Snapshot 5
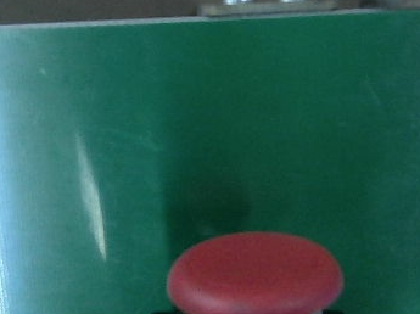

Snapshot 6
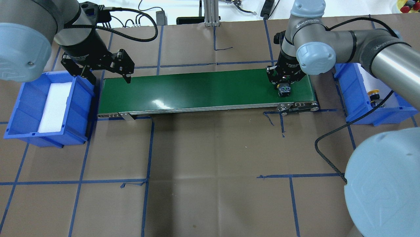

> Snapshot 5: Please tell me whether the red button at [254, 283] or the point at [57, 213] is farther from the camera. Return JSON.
{"result": "point at [57, 213]"}
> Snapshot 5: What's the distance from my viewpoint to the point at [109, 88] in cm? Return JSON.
{"result_cm": 14.5}
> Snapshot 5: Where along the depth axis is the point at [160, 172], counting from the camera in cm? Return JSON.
{"result_cm": 15.1}
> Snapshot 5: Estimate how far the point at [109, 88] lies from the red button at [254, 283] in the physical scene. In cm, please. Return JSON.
{"result_cm": 6.1}
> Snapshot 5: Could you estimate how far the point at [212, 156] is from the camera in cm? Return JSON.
{"result_cm": 15.0}
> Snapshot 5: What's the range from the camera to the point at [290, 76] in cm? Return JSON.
{"result_cm": 14.4}
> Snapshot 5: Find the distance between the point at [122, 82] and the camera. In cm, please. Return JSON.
{"result_cm": 14.5}
